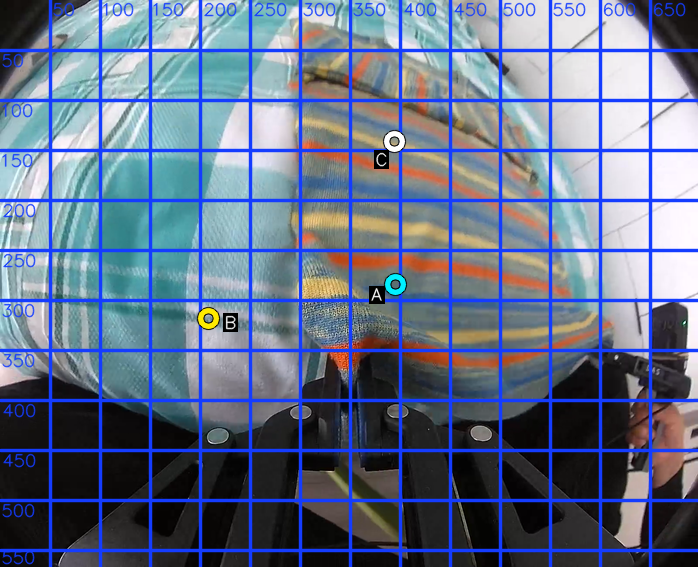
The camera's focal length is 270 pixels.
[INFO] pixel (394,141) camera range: 20.3cm.
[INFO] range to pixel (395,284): 16.6cm.
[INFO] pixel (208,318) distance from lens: 12.0cm.
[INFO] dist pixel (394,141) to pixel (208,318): 19.7cm.
